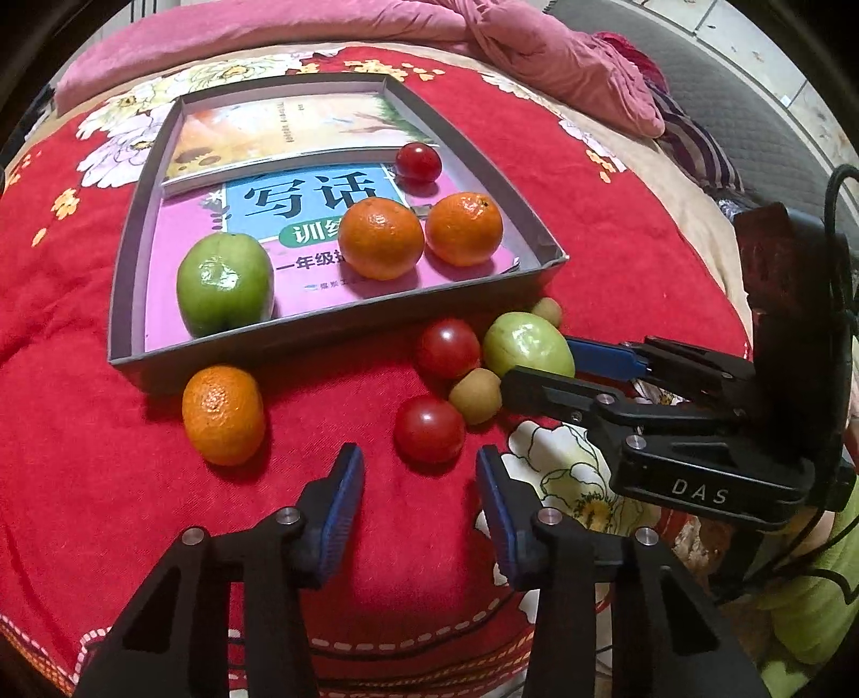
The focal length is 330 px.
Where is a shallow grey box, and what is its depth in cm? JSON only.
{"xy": [165, 369], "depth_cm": 9.9}
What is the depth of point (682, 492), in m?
0.074
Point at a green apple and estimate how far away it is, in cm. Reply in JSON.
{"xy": [225, 280], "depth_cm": 10.2}
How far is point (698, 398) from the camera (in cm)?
12.9
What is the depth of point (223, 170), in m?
0.154
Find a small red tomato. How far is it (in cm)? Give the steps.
Pixel: (428, 427)
Edges: (395, 423), (465, 435)
Size in the image = sqrt((465 - 395)^2 + (435 - 423)^2) = 71 px
Physical size: about 3.0 cm
Distance = focal length * physical size / size in the image = 330 * 3.0 / 71 = 13.9 cm
